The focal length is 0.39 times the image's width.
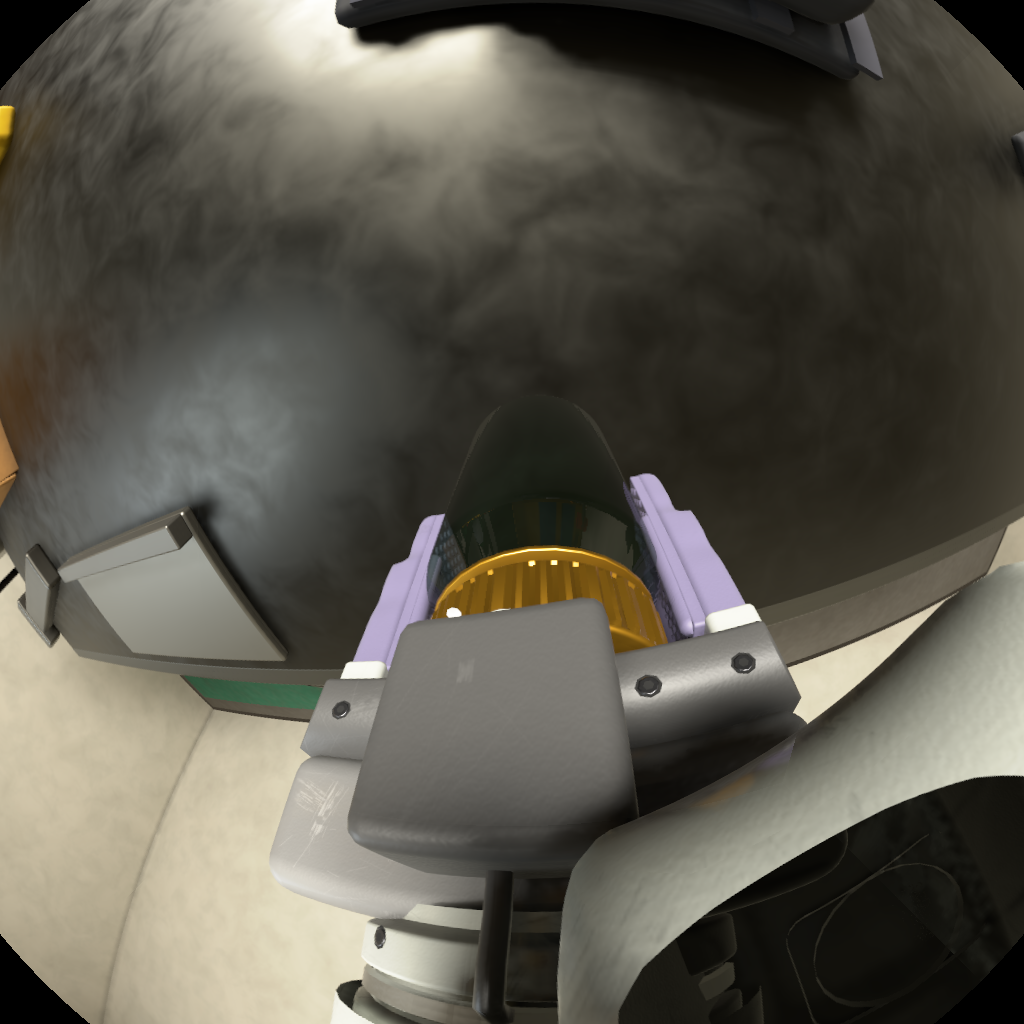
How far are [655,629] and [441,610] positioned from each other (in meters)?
0.046

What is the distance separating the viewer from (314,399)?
276mm

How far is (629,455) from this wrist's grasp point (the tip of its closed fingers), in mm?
162

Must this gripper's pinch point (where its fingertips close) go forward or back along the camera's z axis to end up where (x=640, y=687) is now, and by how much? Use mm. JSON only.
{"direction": "back", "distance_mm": 96}

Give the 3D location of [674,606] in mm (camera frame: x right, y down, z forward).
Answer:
(39, 23, 89)

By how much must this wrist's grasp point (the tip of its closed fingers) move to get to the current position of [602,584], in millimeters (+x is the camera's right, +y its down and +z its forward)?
(6, 10, -79)

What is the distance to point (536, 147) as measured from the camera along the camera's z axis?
0.591 feet

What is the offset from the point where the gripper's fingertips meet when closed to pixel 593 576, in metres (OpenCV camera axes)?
(0.004, 0.008, -0.079)

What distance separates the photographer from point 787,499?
304 millimetres

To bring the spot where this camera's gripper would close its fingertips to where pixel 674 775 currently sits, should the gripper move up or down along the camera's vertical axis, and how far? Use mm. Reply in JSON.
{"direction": "down", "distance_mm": 33}

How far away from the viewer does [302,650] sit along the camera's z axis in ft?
1.445

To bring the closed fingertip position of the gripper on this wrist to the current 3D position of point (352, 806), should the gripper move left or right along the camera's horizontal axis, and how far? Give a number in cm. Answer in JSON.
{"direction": "left", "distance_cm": 3.0}

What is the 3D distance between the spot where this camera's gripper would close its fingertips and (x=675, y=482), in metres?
0.189

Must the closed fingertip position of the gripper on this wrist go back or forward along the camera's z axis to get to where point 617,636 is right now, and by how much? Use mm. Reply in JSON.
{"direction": "back", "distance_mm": 89}

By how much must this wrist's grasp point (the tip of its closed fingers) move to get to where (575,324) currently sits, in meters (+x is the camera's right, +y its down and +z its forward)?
(0.030, -0.130, 0.087)

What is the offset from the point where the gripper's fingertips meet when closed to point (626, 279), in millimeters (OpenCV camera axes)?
(63, -158, 68)

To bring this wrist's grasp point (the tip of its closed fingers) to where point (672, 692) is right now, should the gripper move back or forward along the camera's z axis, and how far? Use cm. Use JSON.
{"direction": "back", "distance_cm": 9.9}

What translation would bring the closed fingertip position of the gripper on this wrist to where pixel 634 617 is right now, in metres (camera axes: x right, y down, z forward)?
(0.011, 0.015, -0.085)

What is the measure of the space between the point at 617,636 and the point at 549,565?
0.021 meters
